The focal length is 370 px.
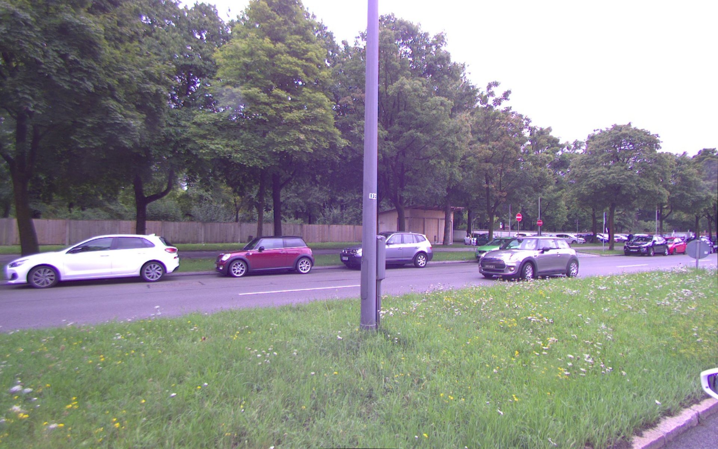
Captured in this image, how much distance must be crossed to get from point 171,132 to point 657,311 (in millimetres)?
18118

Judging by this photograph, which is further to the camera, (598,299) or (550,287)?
(550,287)

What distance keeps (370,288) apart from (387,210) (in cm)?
3030

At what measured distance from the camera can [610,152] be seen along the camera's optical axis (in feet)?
108

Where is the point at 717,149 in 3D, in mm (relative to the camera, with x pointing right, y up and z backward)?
(39779, 8350, -41188)

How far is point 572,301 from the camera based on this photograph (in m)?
6.35

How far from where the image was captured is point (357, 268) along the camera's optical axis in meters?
4.10

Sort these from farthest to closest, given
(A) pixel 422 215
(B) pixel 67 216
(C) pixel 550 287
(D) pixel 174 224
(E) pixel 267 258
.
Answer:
1. (A) pixel 422 215
2. (D) pixel 174 224
3. (B) pixel 67 216
4. (E) pixel 267 258
5. (C) pixel 550 287

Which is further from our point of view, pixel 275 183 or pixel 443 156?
pixel 275 183

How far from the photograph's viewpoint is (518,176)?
23.1m

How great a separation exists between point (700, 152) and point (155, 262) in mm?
55078

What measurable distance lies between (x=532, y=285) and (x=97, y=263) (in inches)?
469

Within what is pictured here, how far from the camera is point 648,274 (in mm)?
10772

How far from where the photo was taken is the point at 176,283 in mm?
10526

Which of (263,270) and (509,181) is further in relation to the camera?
(509,181)

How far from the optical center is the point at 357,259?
13.5ft

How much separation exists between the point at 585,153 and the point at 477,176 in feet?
52.6

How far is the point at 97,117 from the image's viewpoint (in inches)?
430

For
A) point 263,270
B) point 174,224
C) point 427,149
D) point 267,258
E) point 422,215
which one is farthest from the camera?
point 422,215

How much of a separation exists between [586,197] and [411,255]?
24.7m

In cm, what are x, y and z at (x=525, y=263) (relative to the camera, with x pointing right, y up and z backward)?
(525, -111, -1175)

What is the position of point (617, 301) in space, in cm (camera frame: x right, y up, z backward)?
(445, -123, -640)

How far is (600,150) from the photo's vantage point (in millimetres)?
36225
